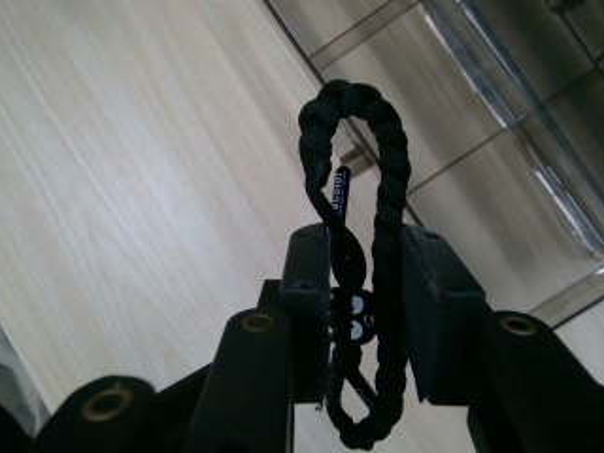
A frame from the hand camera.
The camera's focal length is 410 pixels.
the depth at pixel [418, 167] (inches)? Roughly is fine. About 8 inches.
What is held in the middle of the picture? A black braided cord loop
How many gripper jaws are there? There are two gripper jaws.
Is pixel [467, 110] out past 5 inches from the camera? Yes.
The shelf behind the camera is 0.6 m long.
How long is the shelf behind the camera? The shelf is 0.6 m long.
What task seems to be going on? A gripper is picking up or moving a small item above a wooden surface.
In this picture, how far from the camera is the point at pixel [510, 189] (inches)? Roughly is fine. About 8 inches.
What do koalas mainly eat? Koalas mainly eat eucalyptus leaves.
